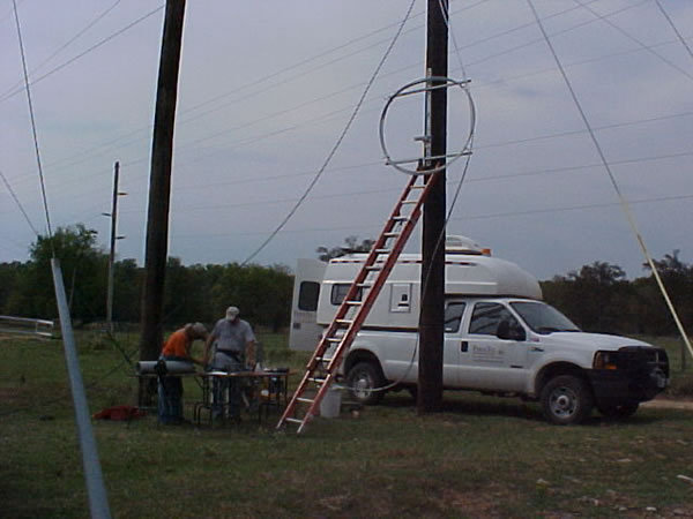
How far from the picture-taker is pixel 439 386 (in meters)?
14.6

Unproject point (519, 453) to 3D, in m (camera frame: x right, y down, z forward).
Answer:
(1.76, 1.99, 10.11)

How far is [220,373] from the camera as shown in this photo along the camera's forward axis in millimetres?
12703

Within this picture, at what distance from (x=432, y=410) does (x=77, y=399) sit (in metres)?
10.1

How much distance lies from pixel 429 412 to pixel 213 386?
11.2 ft

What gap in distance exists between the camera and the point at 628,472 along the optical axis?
30.4 ft

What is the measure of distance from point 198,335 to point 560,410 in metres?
5.17

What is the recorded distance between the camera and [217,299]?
135 ft

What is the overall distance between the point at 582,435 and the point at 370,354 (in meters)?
5.42

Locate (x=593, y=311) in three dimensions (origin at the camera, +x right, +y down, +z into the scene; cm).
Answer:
(662, 141, 2656)

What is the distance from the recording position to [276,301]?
42.1 m

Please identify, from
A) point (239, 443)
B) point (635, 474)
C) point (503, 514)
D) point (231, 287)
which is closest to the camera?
point (503, 514)

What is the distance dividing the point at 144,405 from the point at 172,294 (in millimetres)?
23426

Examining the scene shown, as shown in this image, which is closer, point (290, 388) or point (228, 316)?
point (228, 316)

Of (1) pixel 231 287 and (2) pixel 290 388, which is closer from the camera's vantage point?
(2) pixel 290 388

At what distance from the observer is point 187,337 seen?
44.0 ft

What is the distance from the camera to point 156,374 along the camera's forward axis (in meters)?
12.6

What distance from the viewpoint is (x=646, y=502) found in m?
8.03

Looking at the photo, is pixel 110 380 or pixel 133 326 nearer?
pixel 110 380

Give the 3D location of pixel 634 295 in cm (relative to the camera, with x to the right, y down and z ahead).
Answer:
(760, 96, 2608)

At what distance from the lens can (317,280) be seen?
19.0m

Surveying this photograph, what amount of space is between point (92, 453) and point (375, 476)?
4153 millimetres

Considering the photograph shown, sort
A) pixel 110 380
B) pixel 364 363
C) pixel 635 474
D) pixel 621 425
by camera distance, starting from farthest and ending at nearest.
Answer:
pixel 110 380
pixel 364 363
pixel 621 425
pixel 635 474
